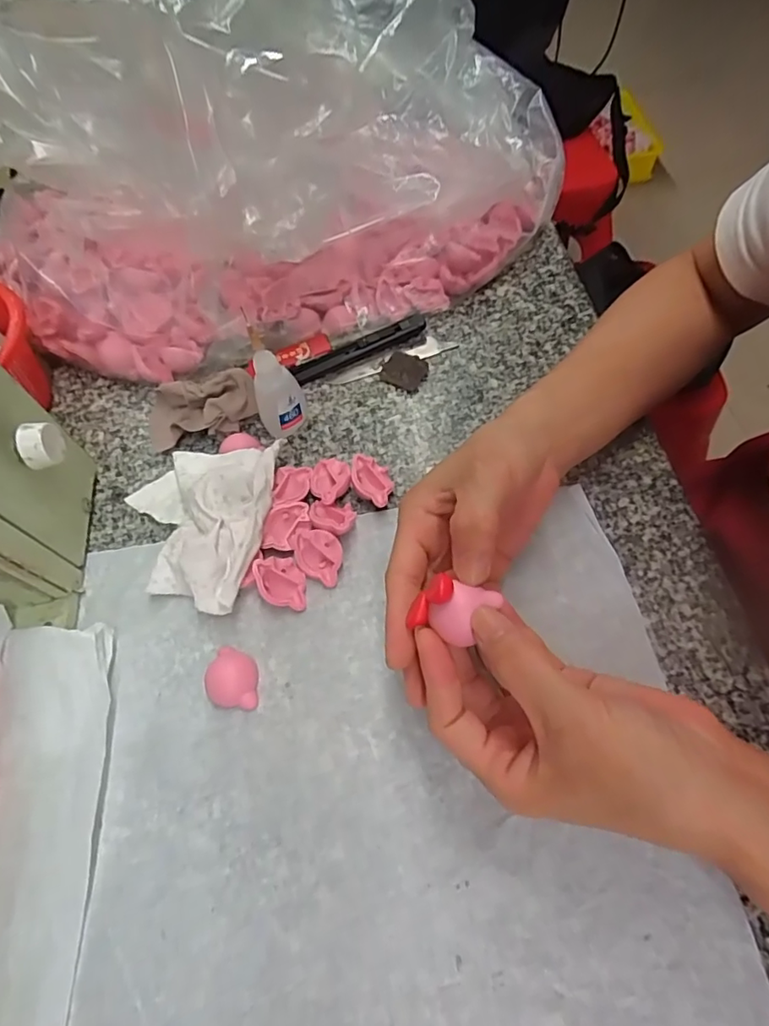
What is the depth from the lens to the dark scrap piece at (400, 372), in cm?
39.9
